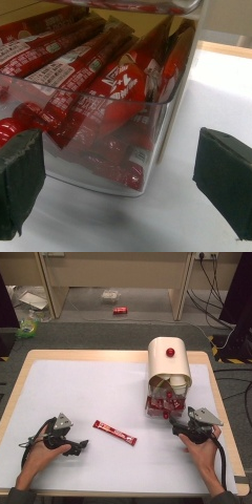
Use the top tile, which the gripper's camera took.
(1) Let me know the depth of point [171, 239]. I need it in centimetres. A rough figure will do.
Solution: Depth: 13 centimetres.
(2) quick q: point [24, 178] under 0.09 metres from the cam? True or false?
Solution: true
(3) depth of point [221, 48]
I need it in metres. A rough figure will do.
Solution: About 0.39 metres from the camera.
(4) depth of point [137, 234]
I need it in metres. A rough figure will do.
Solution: It's about 0.13 metres away.
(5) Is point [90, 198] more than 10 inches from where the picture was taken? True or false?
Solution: false
